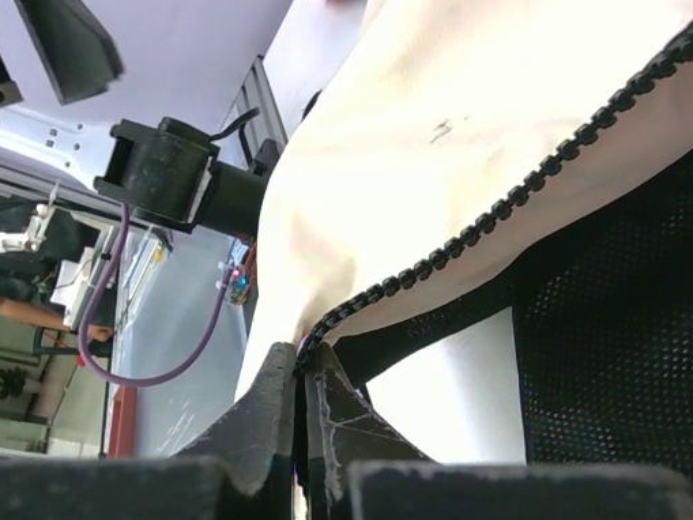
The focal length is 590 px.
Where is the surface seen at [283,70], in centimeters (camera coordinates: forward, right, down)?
(67.0, -7.2, -21.4)

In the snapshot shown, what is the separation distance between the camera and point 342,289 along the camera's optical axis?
0.145 meters

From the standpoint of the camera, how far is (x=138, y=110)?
792 mm

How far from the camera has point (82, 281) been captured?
1394mm

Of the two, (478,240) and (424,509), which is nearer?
(424,509)

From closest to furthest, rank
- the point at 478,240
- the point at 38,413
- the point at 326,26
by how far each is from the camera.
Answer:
the point at 478,240 → the point at 326,26 → the point at 38,413

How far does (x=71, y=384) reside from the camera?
17.565 ft

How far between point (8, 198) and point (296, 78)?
0.475 metres

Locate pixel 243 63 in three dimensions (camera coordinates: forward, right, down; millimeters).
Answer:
(787, -139, -261)

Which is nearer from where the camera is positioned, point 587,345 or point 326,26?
point 587,345

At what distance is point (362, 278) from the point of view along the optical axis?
0.145 meters

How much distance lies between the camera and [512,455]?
253 millimetres

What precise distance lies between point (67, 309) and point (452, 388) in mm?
1376

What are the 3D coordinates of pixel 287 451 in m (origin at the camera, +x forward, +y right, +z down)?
(0.080, -0.008, 0.027)

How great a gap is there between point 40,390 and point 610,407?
6.072 m

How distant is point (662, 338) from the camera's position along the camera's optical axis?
0.616ft

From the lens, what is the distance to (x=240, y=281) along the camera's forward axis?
0.557 m

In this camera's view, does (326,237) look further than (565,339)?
No

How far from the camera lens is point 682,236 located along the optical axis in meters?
0.192

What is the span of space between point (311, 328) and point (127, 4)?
2.305ft

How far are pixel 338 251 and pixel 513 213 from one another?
45 millimetres

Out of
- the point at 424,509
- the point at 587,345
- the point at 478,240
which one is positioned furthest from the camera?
the point at 587,345

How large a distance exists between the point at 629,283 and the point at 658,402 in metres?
0.039
